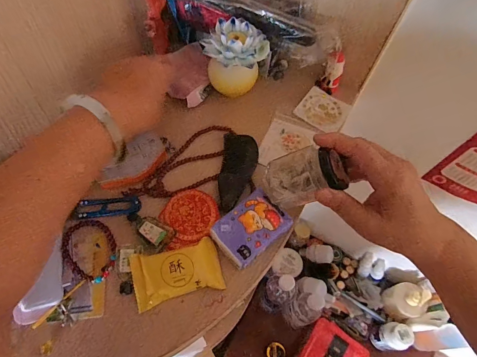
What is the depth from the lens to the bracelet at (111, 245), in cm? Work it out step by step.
Edge pixels: (88, 219), (88, 281)
Real size parallel to the image plane ~ 6.4 cm
Size in the image = 281 - 219 = 62 px
Focal length ~ 310 px
Depth = focal length * real size / size in the image = 310 * 6.4 / 62 = 32.0 cm
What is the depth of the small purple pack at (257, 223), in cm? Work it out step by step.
Edge pixels: (224, 252), (277, 207)
Real size parallel to the image plane ~ 7.3 cm
Size in the image = sqrt((277 - 224)**2 + (252 - 207)**2) = 70 px
Depth = focal length * real size / size in the image = 310 * 7.3 / 70 = 32.3 cm
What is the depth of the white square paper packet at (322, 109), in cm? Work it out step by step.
Edge pixels: (301, 99), (344, 123)
Real size parallel to the image plane ~ 6.8 cm
Size in the image = sqrt((344 - 301)**2 + (123 - 99)**2) = 49 px
Depth = focal length * real size / size in the image = 310 * 6.8 / 49 = 43.0 cm
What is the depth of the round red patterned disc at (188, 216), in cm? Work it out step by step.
Edge pixels: (158, 220), (215, 202)
Real size parallel to the image plane ~ 6.7 cm
Size in the image = sqrt((215 - 158)**2 + (220 - 202)**2) = 60 px
Depth = focal length * real size / size in the image = 310 * 6.7 / 60 = 34.6 cm
